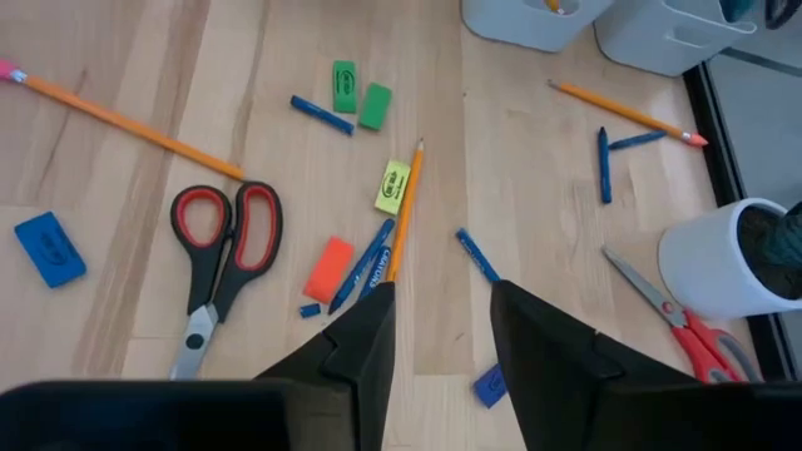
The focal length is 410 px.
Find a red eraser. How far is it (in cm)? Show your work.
Location: (321, 287)
Opposite edges: (315, 298), (344, 241)
Size in the image = √((344 − 315)² + (298 − 241)²) = 64 px
True size ≈ 4.7 cm
Depth = focal length × true size ÷ size in the image = 410 × 4.7 ÷ 64 = 30.1 cm
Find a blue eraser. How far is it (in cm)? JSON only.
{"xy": [52, 251], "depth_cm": 25.0}
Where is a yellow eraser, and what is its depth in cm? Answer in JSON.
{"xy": [396, 173], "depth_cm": 33.8}
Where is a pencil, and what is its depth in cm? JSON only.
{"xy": [603, 102], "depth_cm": 43.7}
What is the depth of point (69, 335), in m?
0.244
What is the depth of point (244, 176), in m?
0.306
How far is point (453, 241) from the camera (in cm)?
33.8
